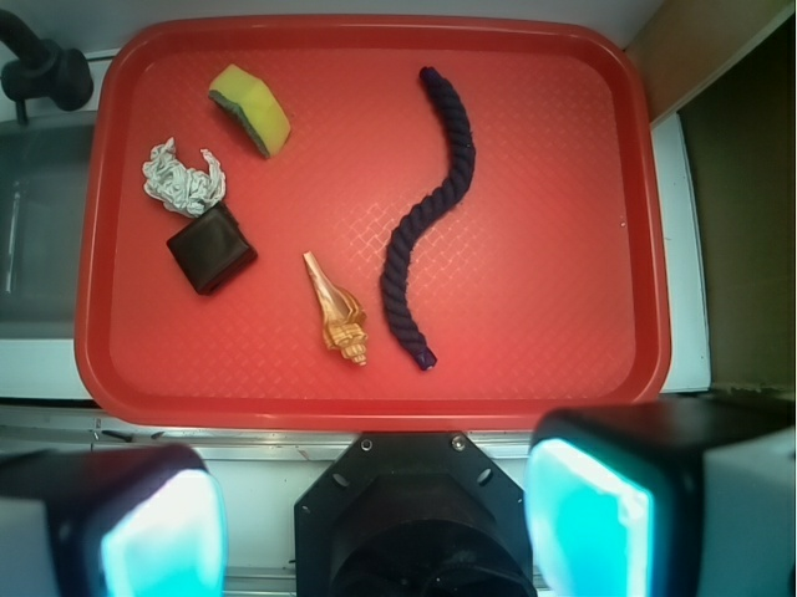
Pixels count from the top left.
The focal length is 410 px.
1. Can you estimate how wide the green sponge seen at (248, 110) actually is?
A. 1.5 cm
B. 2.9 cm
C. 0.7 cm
B
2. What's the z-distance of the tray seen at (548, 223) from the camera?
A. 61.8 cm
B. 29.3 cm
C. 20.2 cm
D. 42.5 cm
B
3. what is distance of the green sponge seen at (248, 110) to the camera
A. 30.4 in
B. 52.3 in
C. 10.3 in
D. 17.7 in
C
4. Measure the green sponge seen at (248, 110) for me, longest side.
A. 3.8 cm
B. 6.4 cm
B
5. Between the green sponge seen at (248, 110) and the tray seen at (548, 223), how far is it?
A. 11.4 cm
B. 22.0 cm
B
